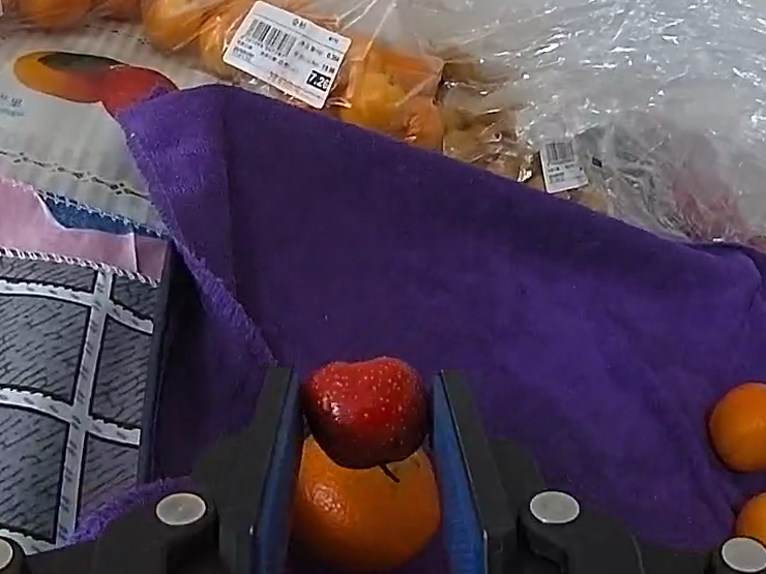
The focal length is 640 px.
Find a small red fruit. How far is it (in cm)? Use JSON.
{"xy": [365, 411], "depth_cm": 11.1}
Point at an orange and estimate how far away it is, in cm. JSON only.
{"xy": [750, 429], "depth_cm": 23.7}
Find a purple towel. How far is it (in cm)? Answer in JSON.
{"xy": [595, 336], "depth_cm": 27.2}
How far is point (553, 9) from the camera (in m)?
0.332
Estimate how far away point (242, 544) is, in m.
0.071
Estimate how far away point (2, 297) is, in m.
0.165
